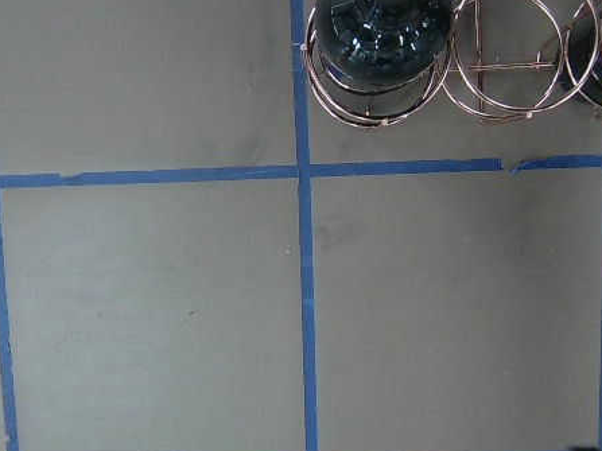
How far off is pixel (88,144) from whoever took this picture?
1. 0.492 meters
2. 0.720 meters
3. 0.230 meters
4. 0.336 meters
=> 1
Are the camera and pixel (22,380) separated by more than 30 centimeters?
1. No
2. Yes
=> 2
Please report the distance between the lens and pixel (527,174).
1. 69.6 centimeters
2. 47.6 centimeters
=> 2
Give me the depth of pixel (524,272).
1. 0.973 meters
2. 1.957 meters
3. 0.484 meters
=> 3
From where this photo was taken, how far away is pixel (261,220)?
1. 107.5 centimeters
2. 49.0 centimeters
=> 2
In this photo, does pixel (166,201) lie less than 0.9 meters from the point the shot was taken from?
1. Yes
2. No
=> 1
